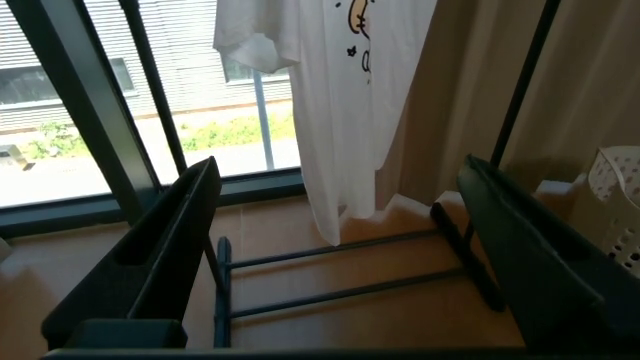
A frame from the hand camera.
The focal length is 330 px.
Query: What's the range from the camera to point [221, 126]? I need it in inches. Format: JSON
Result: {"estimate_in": 48.5}
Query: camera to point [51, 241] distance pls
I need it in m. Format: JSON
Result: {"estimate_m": 1.208}
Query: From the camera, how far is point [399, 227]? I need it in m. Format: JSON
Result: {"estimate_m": 1.137}
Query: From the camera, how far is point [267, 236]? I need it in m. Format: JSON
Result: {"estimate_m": 1.201}
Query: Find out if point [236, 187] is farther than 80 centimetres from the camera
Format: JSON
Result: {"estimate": true}
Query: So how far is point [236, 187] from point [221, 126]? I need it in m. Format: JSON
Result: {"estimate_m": 0.257}
